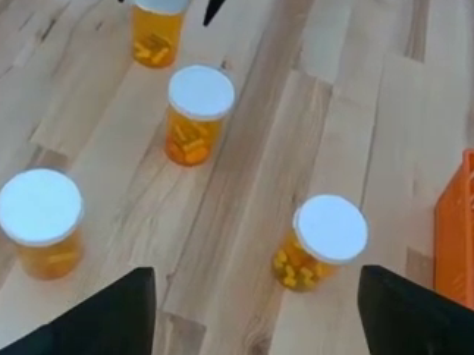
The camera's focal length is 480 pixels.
After img = np.fliplr(img), which side of the pill bottle @ column 325, row 239 is the white cap @ column 41, row 209 on, right or left?
[A] left
[B] right
-> B
Which way in the image should the white cap @ column 41, row 209 be dragged so it ends up nearer the pill bottle @ column 325, row 239, left or right?
[A] left
[B] right
-> B
